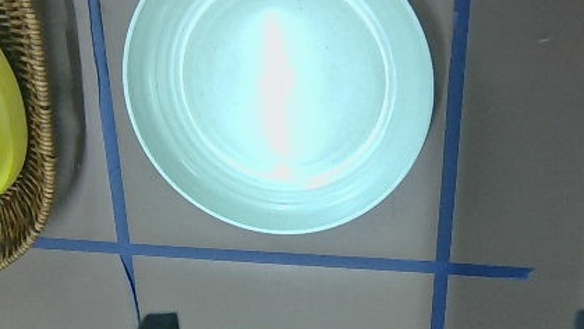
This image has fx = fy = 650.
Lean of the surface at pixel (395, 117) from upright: 73 degrees
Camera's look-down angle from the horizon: 67 degrees
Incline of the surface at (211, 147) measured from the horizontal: 15 degrees
